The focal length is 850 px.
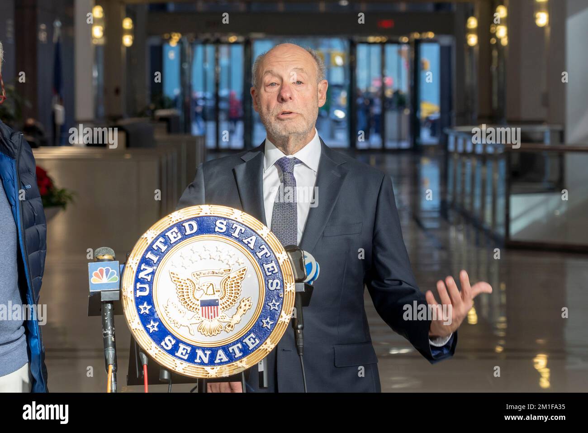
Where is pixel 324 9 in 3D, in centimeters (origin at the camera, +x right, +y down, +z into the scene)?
(80, -553, 2275)

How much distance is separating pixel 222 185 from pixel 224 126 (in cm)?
2214

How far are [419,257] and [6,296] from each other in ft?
21.8

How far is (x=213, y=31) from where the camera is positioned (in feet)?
73.8

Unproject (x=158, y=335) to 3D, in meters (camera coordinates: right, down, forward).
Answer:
(-0.22, 0.20, 1.40)

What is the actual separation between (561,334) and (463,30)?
18.2 metres

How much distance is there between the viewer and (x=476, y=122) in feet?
67.1

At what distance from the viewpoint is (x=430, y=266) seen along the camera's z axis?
766 cm

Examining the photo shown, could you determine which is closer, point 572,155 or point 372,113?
point 572,155

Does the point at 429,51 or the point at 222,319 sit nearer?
the point at 222,319

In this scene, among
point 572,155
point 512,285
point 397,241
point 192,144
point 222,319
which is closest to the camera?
point 222,319

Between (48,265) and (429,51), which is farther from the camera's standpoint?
(429,51)

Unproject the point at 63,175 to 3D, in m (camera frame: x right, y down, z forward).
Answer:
(-2.24, -0.39, 8.27)

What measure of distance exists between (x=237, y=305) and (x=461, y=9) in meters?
22.3

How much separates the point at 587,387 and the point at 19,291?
3.24 metres

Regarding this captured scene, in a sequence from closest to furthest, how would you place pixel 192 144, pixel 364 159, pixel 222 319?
pixel 222 319 → pixel 192 144 → pixel 364 159

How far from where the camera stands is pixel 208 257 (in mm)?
1425

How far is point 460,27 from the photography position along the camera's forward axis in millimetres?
22422

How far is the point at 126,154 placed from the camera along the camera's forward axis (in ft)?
28.0

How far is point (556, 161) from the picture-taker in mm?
8203

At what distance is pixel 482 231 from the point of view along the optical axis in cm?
981

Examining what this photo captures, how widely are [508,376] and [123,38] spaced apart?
16.3 metres

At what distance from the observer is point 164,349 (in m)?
1.40
